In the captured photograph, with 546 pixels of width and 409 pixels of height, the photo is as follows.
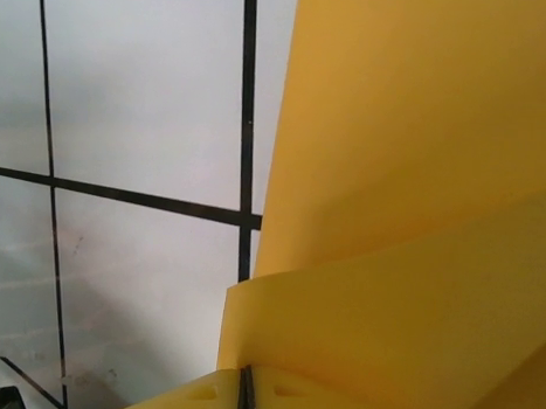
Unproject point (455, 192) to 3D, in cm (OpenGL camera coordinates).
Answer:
(2.6, 0.2, -6.9)

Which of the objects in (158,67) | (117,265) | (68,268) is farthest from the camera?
(68,268)

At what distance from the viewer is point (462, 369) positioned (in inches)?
2.69

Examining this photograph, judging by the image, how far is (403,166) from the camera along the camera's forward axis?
72 millimetres

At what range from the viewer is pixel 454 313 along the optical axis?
0.219 feet

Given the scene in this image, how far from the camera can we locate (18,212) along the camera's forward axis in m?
0.196

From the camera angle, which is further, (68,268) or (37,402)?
(37,402)

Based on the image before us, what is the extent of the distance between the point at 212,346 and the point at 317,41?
0.281 feet

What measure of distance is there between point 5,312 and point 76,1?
15.7 centimetres

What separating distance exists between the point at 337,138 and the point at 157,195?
0.235 ft

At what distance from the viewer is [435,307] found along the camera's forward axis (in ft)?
0.221

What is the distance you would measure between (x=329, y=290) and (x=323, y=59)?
0.124ft

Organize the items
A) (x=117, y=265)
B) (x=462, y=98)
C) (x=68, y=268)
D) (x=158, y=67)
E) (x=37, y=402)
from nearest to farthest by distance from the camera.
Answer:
(x=462, y=98)
(x=158, y=67)
(x=117, y=265)
(x=68, y=268)
(x=37, y=402)

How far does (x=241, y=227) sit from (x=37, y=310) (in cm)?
13.3

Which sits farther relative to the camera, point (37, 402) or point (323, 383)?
point (37, 402)

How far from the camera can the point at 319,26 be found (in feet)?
0.253

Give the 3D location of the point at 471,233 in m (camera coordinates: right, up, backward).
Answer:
(0.027, -0.004, -0.065)

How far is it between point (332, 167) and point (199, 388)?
44mm

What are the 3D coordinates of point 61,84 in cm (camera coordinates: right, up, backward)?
(-7.6, 4.3, -16.0)

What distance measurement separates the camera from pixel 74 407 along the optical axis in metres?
0.184

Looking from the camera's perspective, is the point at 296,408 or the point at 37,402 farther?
the point at 37,402

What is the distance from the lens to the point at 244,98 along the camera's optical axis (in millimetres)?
109

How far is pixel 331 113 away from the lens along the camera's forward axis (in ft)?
0.255
